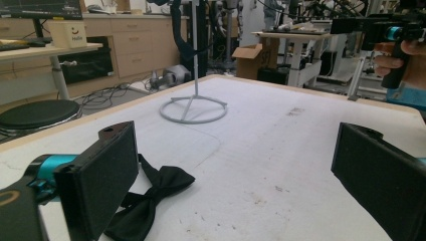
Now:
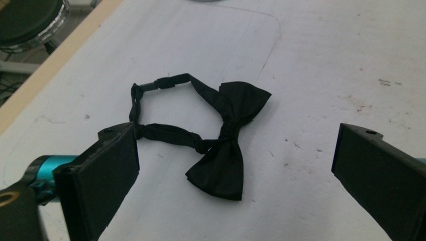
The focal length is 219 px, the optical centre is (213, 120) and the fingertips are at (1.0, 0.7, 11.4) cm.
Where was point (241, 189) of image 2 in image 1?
[141, 240]
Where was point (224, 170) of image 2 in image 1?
[133, 222]
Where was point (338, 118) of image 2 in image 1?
[240, 205]
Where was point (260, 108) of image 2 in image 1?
[183, 186]
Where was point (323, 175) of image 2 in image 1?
out of view
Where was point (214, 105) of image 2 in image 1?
[150, 177]
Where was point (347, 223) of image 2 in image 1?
out of view
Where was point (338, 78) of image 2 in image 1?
[247, 180]
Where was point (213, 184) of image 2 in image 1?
[119, 230]
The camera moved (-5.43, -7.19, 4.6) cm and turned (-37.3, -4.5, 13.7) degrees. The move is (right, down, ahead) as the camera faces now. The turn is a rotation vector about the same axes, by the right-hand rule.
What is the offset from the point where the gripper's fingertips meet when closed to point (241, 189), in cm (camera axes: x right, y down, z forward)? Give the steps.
Match in image 1: (141, 240)
Lens distortion: small
With the camera's turn undone = (141, 240) rotated by (37.3, 4.5, -13.7) degrees = (178, 97)
Parallax in y = 97 − 189 = -92 px
Pixels from centre = 97 − 120 = -23 px
Depth = (focal length × move down − pixels from centre × move ahead) ÷ parallax = (219 × (-7.19) − (-23) × 4.6) ÷ (-92) = (-1574.61 − (-105.8)) ÷ (-92) = -1468.81 ÷ (-92) = 16.0 cm
Right of the camera = (x − centre x) × depth ÷ focal length = (241 − 213) × 16.0 ÷ 219 = 2.0 cm
Down from the camera = (y − centre y) × depth ÷ focal length = (189 − 120) × 16.0 ÷ 219 = 5.0 cm
Offset = (right, down, depth) − fingertips = (2.0, 5.0, 16.0) − (1.0, 0.7, 11.4) = (1.0, 4.3, 4.6) cm
Between the fingers? no
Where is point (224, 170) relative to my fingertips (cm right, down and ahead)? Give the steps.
Match in image 1: (133, 222)
Lens distortion: small
With the camera's turn undone = (133, 222) rotated by (37.3, 4.5, -13.7) degrees = (166, 85)
Parallax in y = 85 − 170 = -85 px
Pixels from centre = 85 − 120 = -35 px
Depth = (focal length × move down − pixels from centre × move ahead) ÷ parallax = (219 × (-7.19) − (-35) × 4.6) ÷ (-85) = (-1574.61 − (-161)) ÷ (-85) = -1413.61 ÷ (-85) = 16.6 cm
Right of the camera = (x − centre x) × depth ÷ focal length = (224 − 213) × 16.6 ÷ 219 = 0.8 cm
Down from the camera = (y − centre y) × depth ÷ focal length = (170 − 120) × 16.6 ÷ 219 = 3.8 cm
Offset = (right, down, depth) − fingertips = (0.8, 3.8, 16.6) − (1.0, 0.7, 11.4) = (-0.2, 3.1, 5.2) cm
Between the fingers? no
